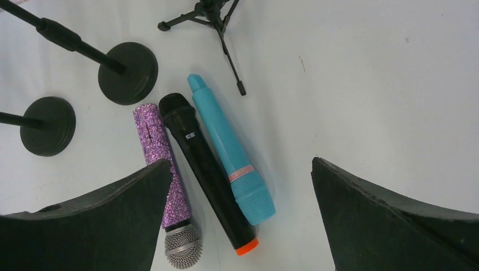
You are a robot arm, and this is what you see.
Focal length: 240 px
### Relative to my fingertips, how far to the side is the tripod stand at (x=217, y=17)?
32 mm left

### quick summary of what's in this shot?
Three microphone-like objects lie side by side on a pale surface, with two round-based black stands and part of a black tripod near the top left, and dark gripper fingers at the lower edges.

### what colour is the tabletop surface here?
The surface is white or very light grey.

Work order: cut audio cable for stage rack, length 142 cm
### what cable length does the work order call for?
142 cm

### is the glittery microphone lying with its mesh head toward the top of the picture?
No, its mesh head points toward the bottom of the picture.

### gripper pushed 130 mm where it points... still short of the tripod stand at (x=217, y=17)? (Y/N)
Y

